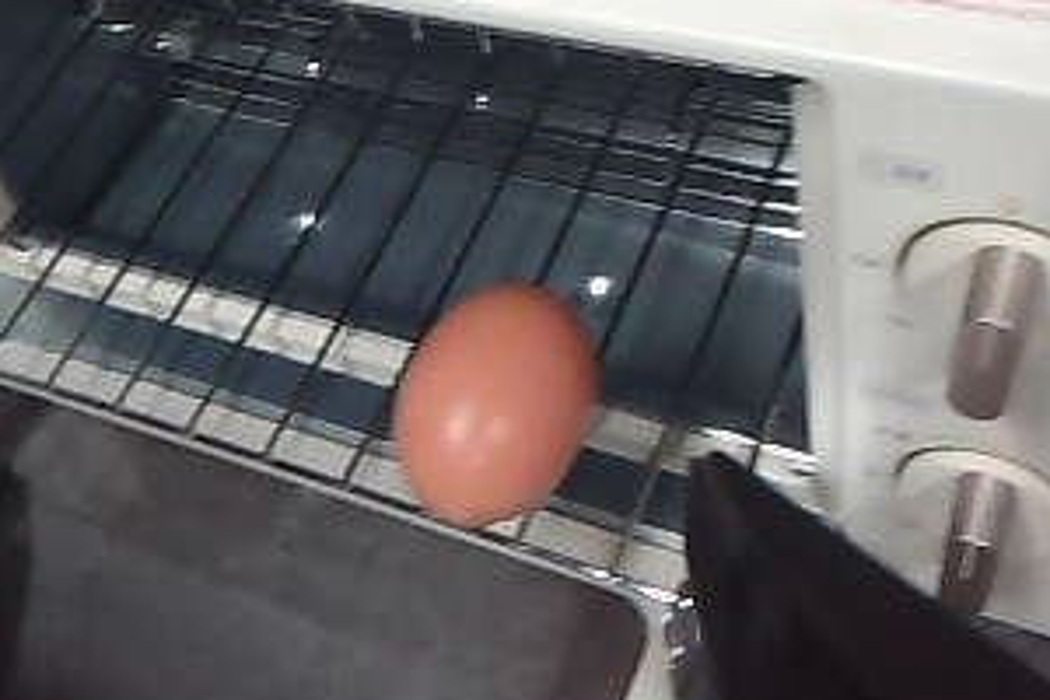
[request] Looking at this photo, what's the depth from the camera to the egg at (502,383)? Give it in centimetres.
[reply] Around 35.5 centimetres.
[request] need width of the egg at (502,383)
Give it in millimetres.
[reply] 43 millimetres
